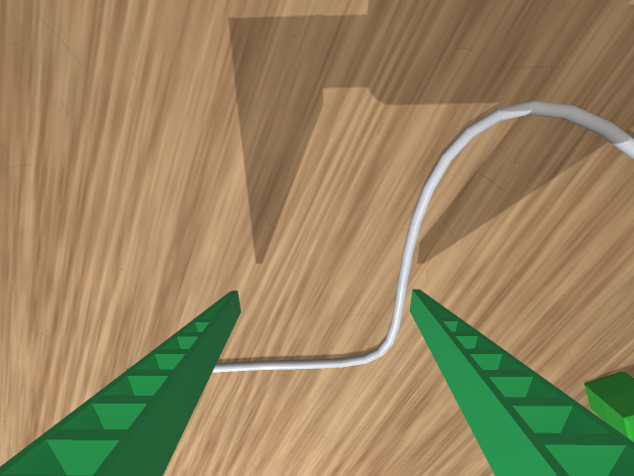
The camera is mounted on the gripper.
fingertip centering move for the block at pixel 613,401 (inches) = right by 8, down by 3
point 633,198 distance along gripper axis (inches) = 1
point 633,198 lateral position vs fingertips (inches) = right by 7
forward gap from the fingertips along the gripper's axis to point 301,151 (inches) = 1
